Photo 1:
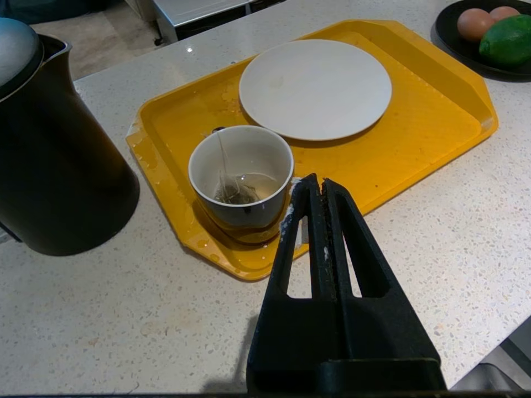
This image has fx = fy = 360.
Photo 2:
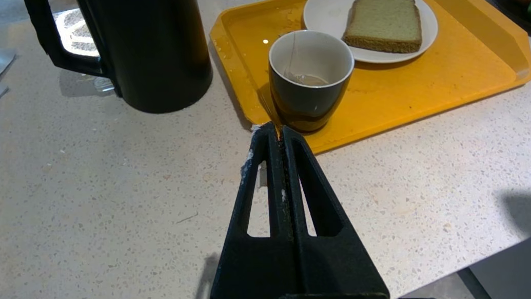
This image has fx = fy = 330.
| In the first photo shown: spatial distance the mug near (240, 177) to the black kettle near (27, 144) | 178 mm. |
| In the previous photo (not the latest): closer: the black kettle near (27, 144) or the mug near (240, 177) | The black kettle. |
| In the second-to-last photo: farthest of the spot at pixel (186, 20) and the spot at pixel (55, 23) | The spot at pixel (55, 23). |
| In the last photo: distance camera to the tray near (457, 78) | 480 mm. |
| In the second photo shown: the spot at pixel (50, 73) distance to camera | 468 mm. |
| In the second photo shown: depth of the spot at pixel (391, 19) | 514 mm. |
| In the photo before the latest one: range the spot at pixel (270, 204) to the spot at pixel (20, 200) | 211 mm. |
